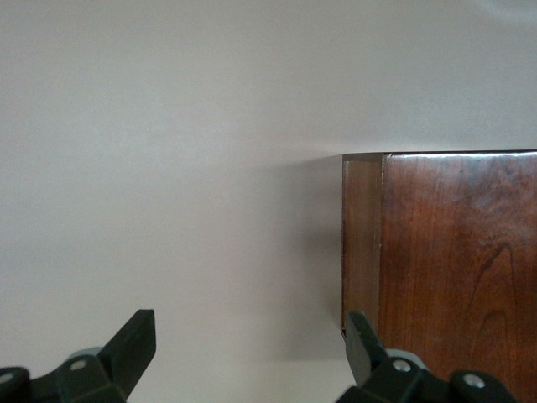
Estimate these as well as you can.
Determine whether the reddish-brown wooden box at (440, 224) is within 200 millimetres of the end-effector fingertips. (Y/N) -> N
